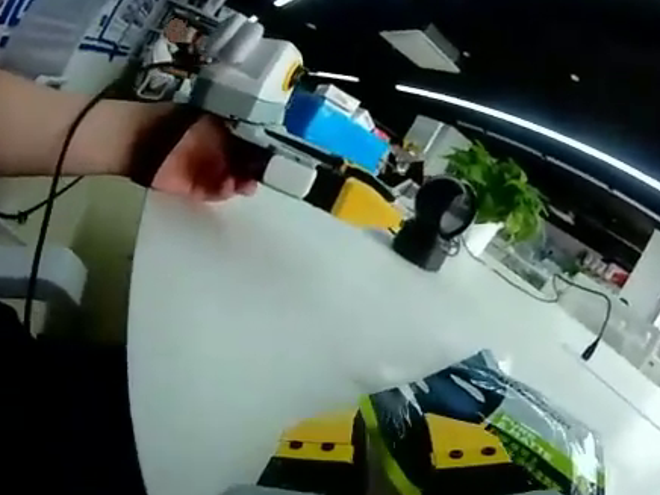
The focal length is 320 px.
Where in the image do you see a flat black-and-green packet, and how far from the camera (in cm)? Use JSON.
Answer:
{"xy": [524, 438], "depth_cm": 11.4}

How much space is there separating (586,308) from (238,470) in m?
1.250

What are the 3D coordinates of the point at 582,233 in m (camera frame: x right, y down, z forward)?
(4.247, -0.278, 4.255)

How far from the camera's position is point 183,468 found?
0.248 ft

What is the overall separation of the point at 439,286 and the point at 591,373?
0.973ft

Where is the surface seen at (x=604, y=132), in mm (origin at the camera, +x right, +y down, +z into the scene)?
(3056, -1420, 2520)

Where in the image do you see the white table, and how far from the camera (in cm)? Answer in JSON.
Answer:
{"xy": [252, 324], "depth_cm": 16.4}

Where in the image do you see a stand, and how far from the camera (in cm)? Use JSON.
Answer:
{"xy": [429, 233], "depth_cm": 43.0}

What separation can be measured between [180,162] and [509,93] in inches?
175.12

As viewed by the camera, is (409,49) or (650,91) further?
(409,49)

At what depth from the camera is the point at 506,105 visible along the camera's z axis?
12.289 feet

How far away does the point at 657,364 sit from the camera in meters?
1.491

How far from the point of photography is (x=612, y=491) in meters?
0.109

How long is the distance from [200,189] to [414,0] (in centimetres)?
383.2

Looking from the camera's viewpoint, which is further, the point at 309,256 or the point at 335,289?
the point at 309,256

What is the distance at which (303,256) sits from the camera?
0.283 metres

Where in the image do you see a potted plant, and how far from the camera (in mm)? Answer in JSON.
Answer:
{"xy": [497, 180], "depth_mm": 797}

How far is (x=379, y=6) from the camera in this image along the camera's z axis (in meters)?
3.280

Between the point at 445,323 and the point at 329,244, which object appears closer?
the point at 445,323

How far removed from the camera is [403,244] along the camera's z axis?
445 mm

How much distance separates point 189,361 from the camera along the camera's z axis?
0.120 meters
